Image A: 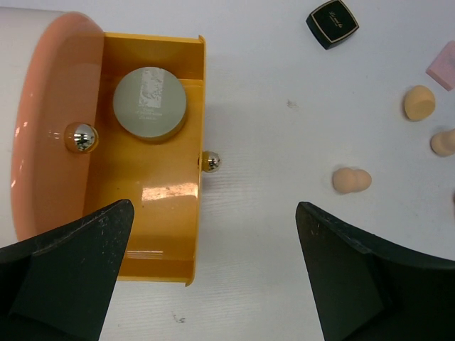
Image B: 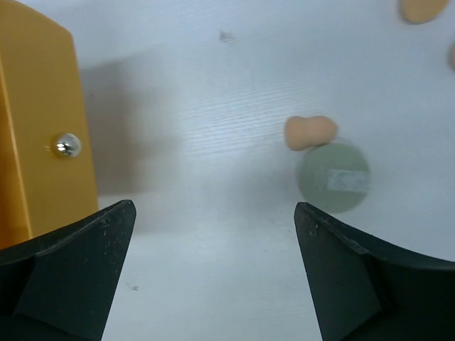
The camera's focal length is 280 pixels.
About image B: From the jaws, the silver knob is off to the left as seen in the photo.
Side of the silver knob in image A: left.
